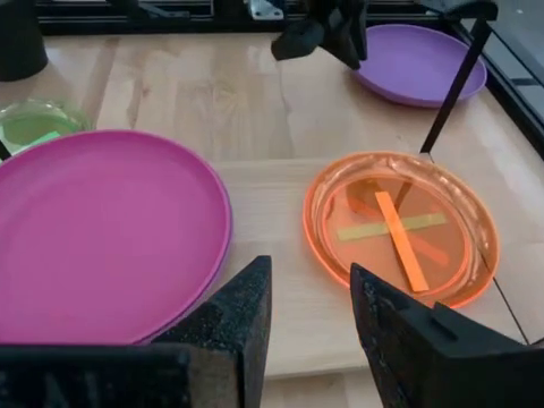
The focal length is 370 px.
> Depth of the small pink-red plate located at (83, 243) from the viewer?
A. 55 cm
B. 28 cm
B.
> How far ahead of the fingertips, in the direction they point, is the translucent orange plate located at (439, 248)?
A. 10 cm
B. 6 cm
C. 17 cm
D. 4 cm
C.
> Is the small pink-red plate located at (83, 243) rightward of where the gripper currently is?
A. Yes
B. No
B.
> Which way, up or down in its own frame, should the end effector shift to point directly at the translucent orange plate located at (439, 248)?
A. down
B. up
A.
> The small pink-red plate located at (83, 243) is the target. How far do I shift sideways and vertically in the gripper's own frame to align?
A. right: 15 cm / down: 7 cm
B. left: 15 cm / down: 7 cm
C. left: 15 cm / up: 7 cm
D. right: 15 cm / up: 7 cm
B.
